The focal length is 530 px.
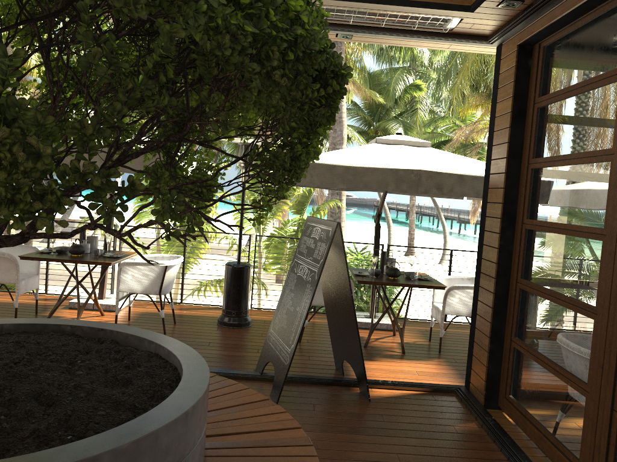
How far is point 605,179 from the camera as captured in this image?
119 inches

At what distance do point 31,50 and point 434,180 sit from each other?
3250mm

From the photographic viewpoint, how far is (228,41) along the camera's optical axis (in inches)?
41.5

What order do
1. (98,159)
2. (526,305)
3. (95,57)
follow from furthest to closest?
(98,159) > (526,305) > (95,57)

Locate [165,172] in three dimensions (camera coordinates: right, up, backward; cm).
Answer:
(-31, 11, -117)

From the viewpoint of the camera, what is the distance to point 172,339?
255cm

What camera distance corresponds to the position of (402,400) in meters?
4.27

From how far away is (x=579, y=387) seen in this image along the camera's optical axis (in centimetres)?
312

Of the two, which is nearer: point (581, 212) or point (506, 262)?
point (581, 212)

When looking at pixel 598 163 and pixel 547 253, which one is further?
pixel 547 253

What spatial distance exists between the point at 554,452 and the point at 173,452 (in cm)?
263

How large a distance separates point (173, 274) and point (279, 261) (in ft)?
20.1

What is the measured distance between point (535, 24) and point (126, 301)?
17.8 ft

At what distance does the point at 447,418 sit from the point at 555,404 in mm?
853

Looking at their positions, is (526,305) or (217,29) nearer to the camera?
(217,29)

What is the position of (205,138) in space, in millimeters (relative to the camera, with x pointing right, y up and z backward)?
(-541, 433, -2812)

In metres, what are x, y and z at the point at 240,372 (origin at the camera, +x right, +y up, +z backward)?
(-0.58, -1.29, -4.53)

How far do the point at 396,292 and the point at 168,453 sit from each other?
10.2 metres

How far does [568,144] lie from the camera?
347 centimetres

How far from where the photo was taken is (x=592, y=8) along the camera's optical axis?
324 cm

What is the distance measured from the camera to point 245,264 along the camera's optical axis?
20.1 ft

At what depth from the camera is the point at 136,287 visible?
555 centimetres

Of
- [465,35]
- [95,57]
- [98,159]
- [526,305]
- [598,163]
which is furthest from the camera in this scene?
[98,159]
